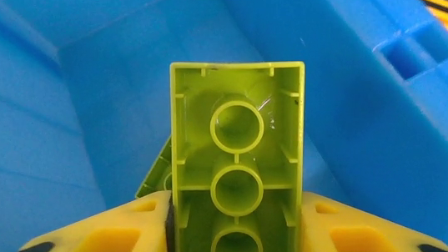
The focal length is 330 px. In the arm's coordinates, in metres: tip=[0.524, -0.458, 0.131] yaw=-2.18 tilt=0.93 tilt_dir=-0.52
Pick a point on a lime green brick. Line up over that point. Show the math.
Lime green brick: pixel (236, 138)
Spot straight below the gripper: (234, 211)
Gap right in the image: about 0.003 m
Gap up in the image: about 0.017 m
Image right, in the arm's axes = (cos(yaw), sin(yaw)) = (cos(-2.18), sin(-2.18)) = (-0.572, -0.820)
Image up, in the arm's axes = (-sin(yaw), cos(yaw)) = (0.820, -0.572)
Move = gap right * image right + gap up * image up = 0.003 * (-0.572, -0.820) + 0.017 * (0.820, -0.572) = (0.012, -0.012) m
New position = tip + move = (0.524, -0.458) + (0.012, -0.012) = (0.536, -0.470) m
Length of the move = sqrt(0.012^2 + (-0.012)^2) = 0.017 m
Lined up to begin with (within 0.02 m)? 0.017 < 0.02, so yes
